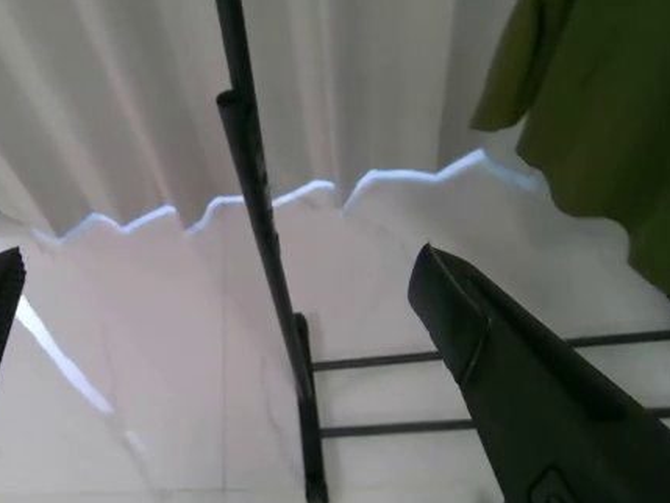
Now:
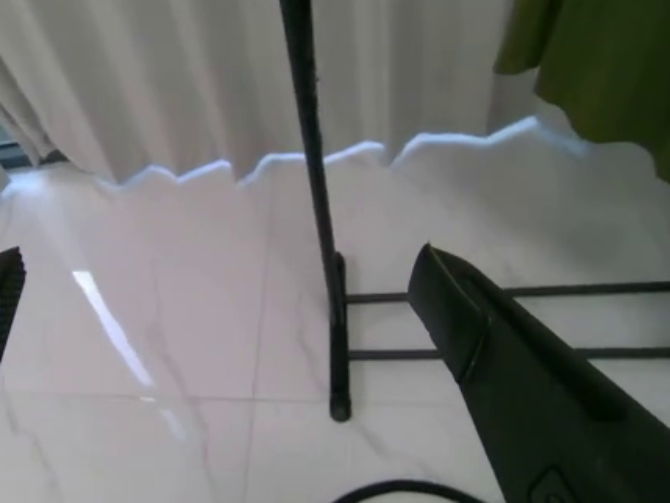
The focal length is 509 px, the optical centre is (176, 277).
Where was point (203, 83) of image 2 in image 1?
[141, 134]
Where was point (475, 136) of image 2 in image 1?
[426, 173]
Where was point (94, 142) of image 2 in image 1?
[27, 197]
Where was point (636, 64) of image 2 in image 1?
[611, 161]
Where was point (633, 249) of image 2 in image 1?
[592, 294]
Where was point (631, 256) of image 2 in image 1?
[592, 303]
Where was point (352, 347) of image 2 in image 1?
[323, 423]
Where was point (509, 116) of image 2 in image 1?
[458, 149]
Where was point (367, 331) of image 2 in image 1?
[336, 403]
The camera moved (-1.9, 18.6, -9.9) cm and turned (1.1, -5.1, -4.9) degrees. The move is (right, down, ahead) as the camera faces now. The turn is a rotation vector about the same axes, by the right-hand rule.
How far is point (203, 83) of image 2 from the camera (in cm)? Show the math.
Match in image 1: (141, 134)
Lens distortion: small
Corrected for the turn = (141, 134) rotated by (-1.1, 5.1, 4.9) degrees = (198, 144)
Disparity in y = 144 − 83 = 61 px
Pixels from centre = 144 − 277 = -133 px
Depth = (focal length × move down − pixels from centre × move ahead) ÷ disparity = (509 × 18.6 − (-133) × (-9.9)) ÷ 61 = (9467.4 − 1316.7) ÷ 61 = 8150.7 ÷ 61 = 133.6 cm
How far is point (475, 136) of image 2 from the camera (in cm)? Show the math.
Match in image 1: (426, 173)
Lens distortion: small
Corrected for the turn = (426, 173) rotated by (-1.1, 5.1, 4.9) degrees = (492, 203)
Disparity in y = 203 − 136 = 67 px
Pixels from centre = 203 − 277 = -74 px
Depth = (focal length × move down − pixels from centre × move ahead) ÷ disparity = (509 × 18.6 − (-74) × (-9.9)) ÷ 67 = (9467.4 − 732.6) ÷ 67 = 8734.8 ÷ 67 = 130.4 cm
